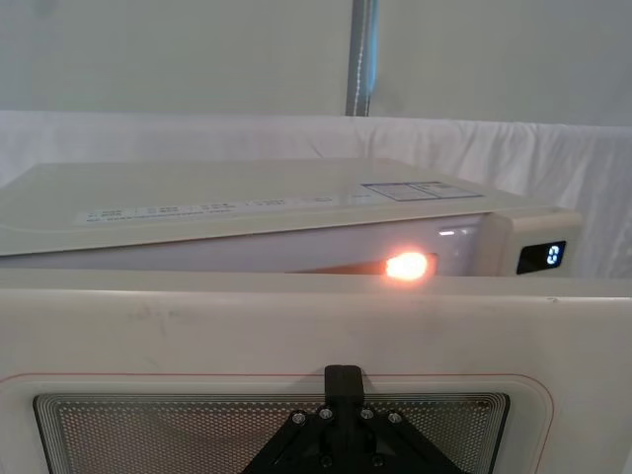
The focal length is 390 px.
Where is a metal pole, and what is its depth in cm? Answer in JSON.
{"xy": [361, 54], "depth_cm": 80.0}
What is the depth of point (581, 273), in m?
0.898
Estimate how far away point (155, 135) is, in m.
0.499
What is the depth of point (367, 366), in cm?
17.1
